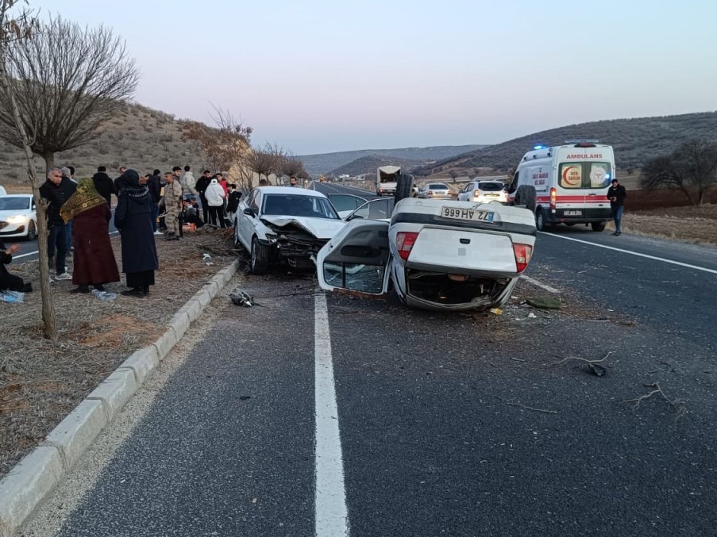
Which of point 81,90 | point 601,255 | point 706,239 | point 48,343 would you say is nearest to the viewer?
point 48,343

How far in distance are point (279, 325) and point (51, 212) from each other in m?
4.58

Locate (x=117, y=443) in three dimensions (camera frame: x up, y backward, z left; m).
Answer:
(-1.15, -3.90, 1.58)

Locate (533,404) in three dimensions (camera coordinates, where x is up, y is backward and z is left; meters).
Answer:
(-1.03, -4.72, -1.32)

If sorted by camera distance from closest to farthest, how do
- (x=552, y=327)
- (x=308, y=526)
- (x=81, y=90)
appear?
(x=308, y=526), (x=552, y=327), (x=81, y=90)

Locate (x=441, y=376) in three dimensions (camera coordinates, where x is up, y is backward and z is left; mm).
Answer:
(-940, -5360, -712)

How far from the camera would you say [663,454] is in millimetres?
3920

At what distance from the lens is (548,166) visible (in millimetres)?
19665

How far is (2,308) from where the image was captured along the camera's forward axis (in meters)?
7.00

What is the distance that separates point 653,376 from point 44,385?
5.03 m

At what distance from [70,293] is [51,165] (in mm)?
18727

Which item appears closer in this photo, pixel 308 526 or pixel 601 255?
pixel 308 526

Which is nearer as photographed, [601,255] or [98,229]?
[98,229]

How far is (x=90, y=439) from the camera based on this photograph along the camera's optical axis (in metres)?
3.91

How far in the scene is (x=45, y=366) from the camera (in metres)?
4.97

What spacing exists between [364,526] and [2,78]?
492cm

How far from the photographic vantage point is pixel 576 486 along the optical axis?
3.47m

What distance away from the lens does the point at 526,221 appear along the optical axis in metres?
6.95

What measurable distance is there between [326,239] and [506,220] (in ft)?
12.4

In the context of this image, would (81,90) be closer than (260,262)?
No

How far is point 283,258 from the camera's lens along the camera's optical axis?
1022 centimetres

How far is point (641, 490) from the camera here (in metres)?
3.46

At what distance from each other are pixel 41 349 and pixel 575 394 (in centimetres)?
464
